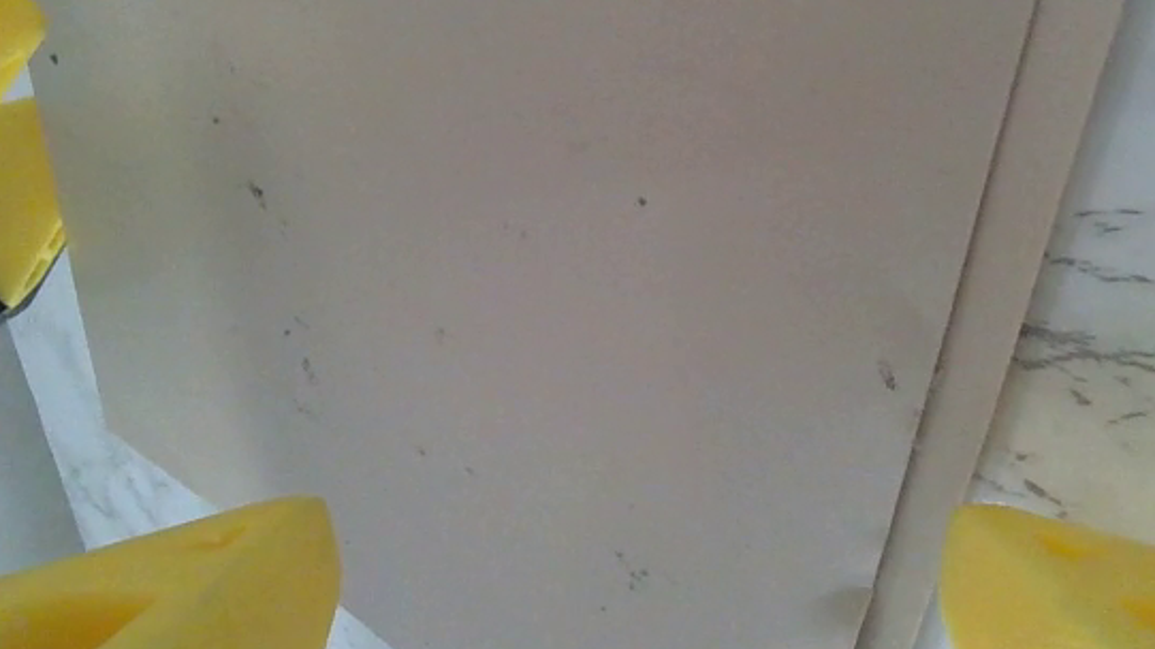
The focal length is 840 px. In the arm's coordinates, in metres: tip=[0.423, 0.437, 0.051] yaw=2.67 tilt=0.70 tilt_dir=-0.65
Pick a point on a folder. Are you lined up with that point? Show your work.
Folder: at (568, 127)
Where the gripper would land if it went straight down: (770, 438)
Offset right in the picture ≈ -0.031 m
Offset up in the picture ≈ 0.039 m
Picture right, in the arm's axes = (cos(yaw), sin(yaw)) = (cos(2.67), sin(2.67)) = (-0.891, 0.454)
Picture up, in the arm's axes = (-sin(yaw), cos(yaw)) = (-0.454, -0.891)
Move = offset right * picture right + offset up * picture up = -0.031 * (-0.891, 0.454) + 0.039 * (-0.454, -0.891) = (0.010, -0.049) m
New position = tip + move = (0.423, 0.437) + (0.010, -0.049) = (0.433, 0.388) m
Distance to move = sqrt(0.010^2 + (-0.049)^2) = 0.050 m
Lined up (within 0.02 m)? 0.050 >= 0.02, so no
